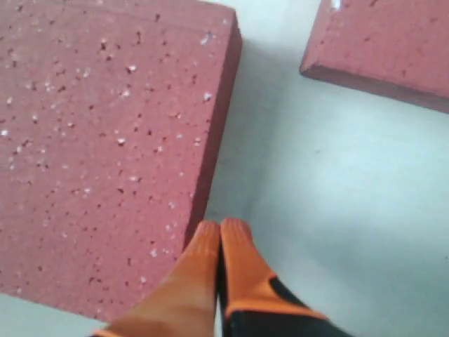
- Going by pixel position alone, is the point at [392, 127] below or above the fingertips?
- above
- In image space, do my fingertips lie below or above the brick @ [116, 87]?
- below
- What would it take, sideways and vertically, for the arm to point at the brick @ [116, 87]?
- 36 mm to the left, then 52 mm up
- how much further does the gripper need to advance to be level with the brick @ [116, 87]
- 18 mm
